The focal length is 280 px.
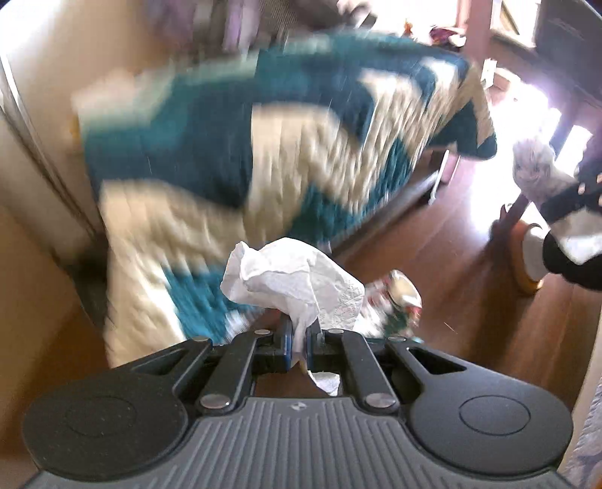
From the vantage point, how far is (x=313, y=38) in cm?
38.2

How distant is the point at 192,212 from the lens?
0.596 ft

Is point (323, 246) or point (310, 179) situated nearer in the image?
point (310, 179)

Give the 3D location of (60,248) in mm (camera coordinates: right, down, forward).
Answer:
(-599, -7, 518)

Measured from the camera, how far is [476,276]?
53.3cm

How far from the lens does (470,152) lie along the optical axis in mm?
504

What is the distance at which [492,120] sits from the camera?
445mm

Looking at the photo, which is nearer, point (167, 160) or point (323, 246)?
point (167, 160)

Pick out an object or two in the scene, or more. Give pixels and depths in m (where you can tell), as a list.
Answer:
- wooden table leg (527, 196)
- crumpled white tissue (290, 278): 0.127 m

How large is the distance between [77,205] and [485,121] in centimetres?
85.9

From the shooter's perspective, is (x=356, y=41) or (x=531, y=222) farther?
(x=531, y=222)

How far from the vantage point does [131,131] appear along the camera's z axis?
0.809 feet

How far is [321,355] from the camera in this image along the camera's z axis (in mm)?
96

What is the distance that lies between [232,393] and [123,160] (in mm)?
239

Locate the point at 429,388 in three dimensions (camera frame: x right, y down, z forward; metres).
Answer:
(0.033, 0.035, 0.061)

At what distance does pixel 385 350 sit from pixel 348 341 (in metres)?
0.01

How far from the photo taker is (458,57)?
351mm
